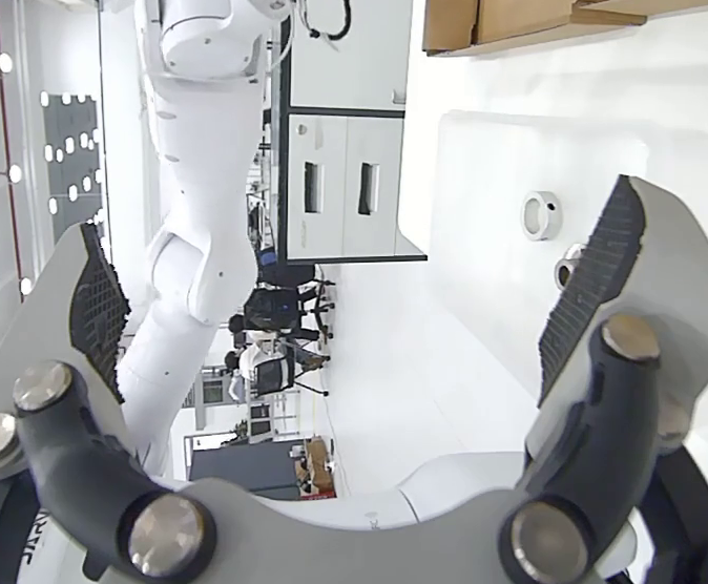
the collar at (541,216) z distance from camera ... 0.5 m
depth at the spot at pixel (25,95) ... 5.4 m
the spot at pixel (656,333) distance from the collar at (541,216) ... 0.4 m
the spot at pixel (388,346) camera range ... 3.6 m
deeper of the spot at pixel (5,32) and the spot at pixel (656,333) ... the spot at pixel (5,32)
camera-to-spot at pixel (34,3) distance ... 5.2 m
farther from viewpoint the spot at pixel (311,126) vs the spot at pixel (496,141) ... the spot at pixel (311,126)
